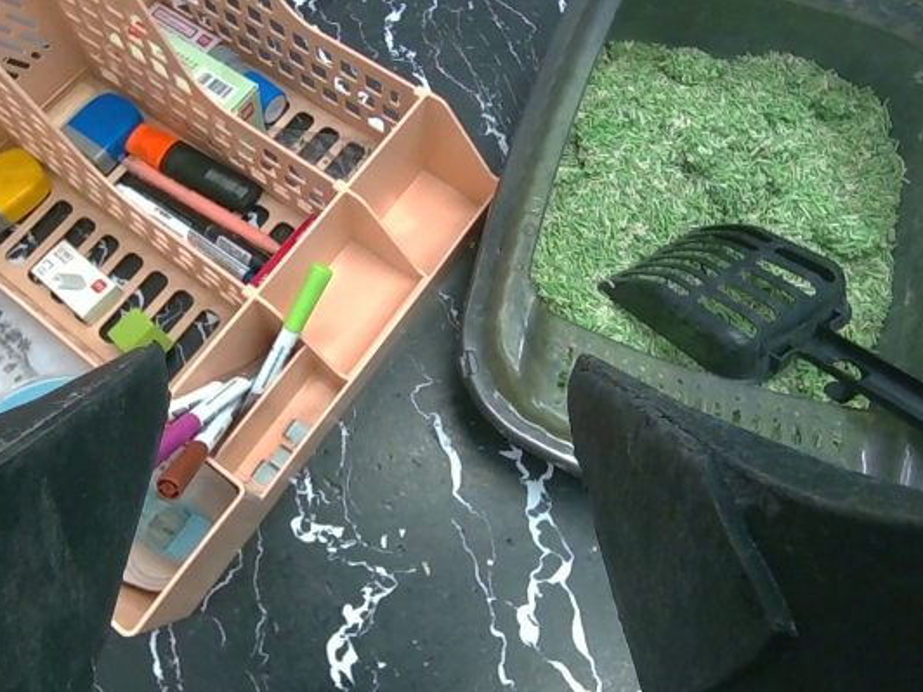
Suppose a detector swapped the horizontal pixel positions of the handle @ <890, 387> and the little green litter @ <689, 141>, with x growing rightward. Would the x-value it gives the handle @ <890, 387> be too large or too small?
too small
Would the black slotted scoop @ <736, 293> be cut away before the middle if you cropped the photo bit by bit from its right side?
yes
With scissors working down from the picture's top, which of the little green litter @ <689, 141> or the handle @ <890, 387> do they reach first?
the little green litter
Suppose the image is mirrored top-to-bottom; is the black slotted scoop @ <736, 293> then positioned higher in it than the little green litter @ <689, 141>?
yes
